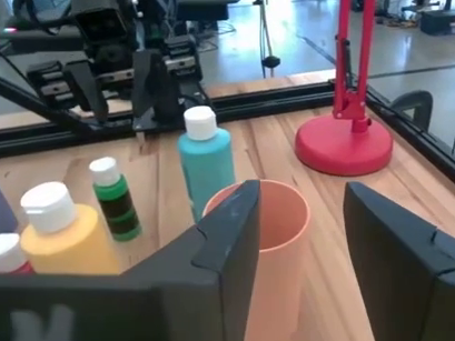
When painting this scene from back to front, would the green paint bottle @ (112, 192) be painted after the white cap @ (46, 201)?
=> no
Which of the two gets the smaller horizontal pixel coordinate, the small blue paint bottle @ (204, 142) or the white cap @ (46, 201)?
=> the white cap
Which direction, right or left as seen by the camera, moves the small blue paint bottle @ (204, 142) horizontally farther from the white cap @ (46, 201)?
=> right
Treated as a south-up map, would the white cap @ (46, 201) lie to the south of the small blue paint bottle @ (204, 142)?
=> no
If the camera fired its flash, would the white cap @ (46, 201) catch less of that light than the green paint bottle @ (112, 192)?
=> no
